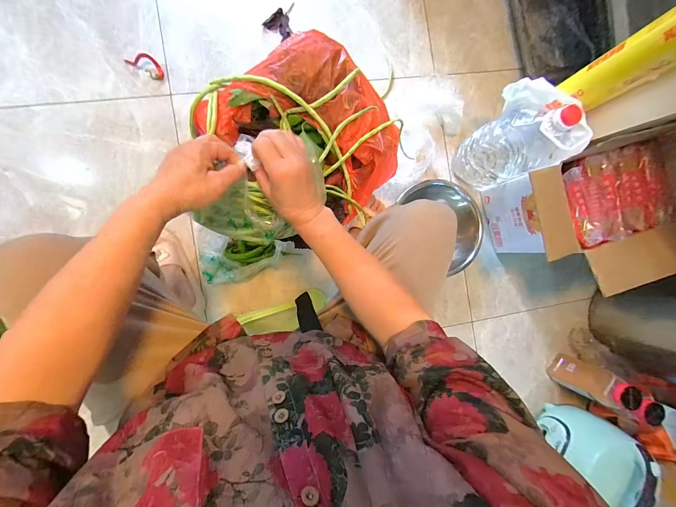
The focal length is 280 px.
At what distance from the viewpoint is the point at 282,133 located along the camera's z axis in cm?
35.5

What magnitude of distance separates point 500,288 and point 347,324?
0.70 meters

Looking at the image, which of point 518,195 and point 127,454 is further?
point 518,195

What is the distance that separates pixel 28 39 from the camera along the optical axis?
0.75 meters

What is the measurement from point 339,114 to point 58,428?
55.2 cm

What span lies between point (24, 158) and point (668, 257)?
1547mm

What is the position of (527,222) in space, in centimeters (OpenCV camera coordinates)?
(50.8, -8.2, 76.0)

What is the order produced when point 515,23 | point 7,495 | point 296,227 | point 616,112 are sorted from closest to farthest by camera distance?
point 7,495 < point 296,227 < point 616,112 < point 515,23

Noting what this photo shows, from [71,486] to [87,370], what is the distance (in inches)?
3.73

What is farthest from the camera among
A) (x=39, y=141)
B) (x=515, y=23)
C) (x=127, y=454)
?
(x=515, y=23)

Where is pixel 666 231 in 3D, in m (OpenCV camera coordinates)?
(0.861, -0.057, 0.743)

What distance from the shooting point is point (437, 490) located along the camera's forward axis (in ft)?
0.60

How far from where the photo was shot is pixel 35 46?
2.458ft

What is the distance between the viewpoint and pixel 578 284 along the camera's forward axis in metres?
0.94

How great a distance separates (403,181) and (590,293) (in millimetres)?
756

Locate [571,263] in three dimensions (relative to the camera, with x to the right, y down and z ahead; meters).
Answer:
(0.748, 0.031, 0.910)

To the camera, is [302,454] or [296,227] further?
[296,227]

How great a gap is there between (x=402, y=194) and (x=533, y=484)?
0.68 m

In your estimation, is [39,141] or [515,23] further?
[515,23]

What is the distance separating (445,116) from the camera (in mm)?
862

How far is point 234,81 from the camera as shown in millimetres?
534

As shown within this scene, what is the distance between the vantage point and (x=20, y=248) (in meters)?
0.33

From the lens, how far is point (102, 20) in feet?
2.53
